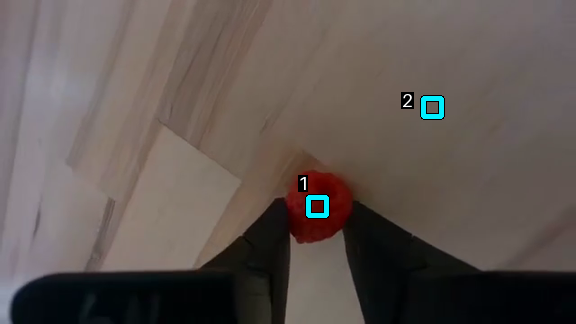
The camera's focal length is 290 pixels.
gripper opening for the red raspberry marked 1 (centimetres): 2.1
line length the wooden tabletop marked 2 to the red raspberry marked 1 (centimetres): 4.7
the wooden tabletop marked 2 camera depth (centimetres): 8.9
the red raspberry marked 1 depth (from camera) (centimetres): 8.8
